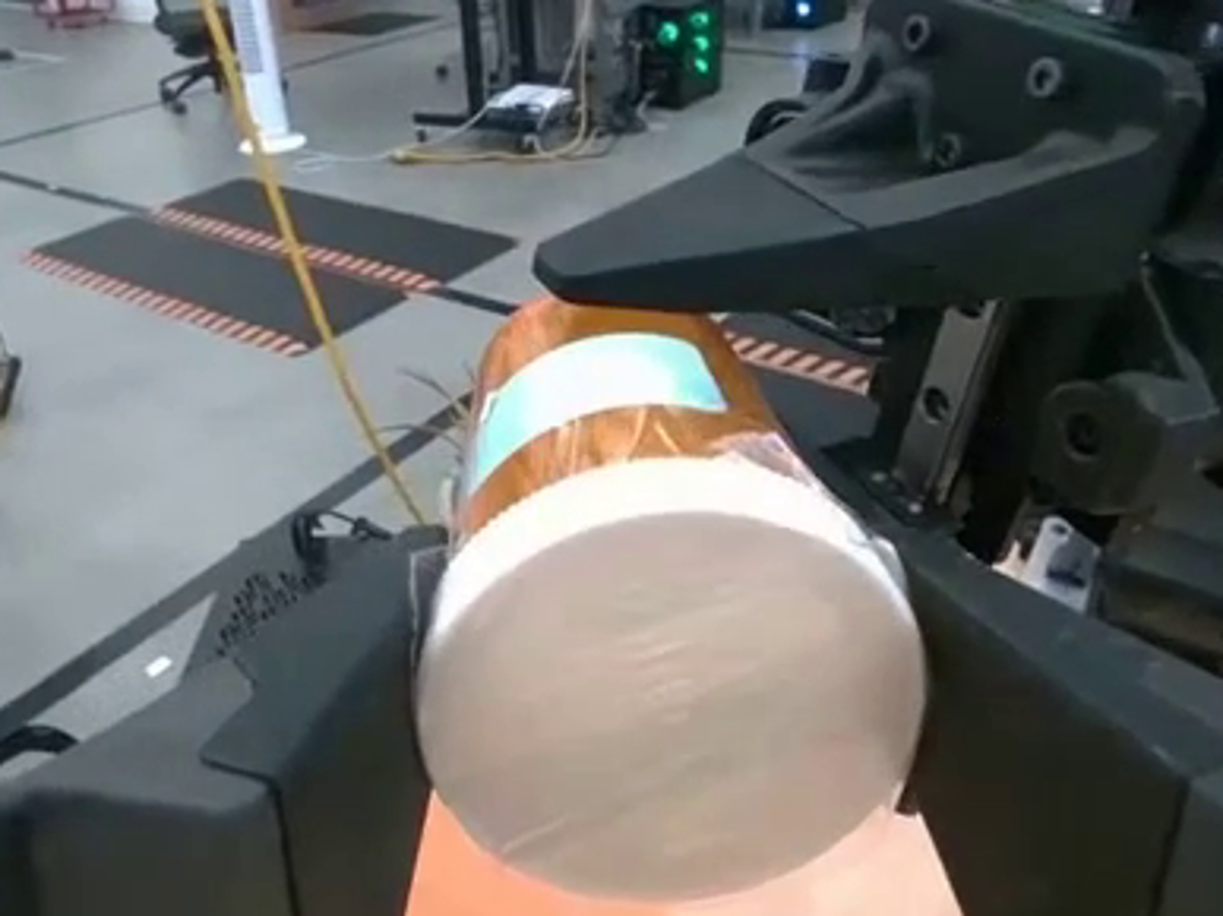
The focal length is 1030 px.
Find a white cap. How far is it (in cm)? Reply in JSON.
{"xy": [671, 677], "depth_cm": 8.7}
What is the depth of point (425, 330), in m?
2.937
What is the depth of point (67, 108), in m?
5.284
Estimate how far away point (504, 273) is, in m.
3.245
